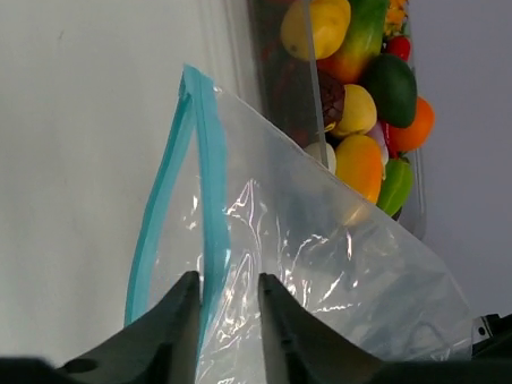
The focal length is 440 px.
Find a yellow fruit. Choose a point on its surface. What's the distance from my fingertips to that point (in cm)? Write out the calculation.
Where the fingertips would meet: at (231, 282), depth ≈ 14.9 cm
Yellow fruit: at (330, 11), depth ≈ 45.2 cm
Forward = object depth − fingertip depth = 45.2 − 14.9 = 30.3 cm
Right of the fingertips ≈ 9.7 cm
Down from the fingertips ≈ -23.9 cm
Distance = √(forward² + right² + down²) = √(30.3² + 9.7² + (-23.9)²) = 39.8 cm
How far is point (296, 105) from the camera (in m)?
0.467
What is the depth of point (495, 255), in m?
0.832
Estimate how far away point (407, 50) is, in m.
0.573
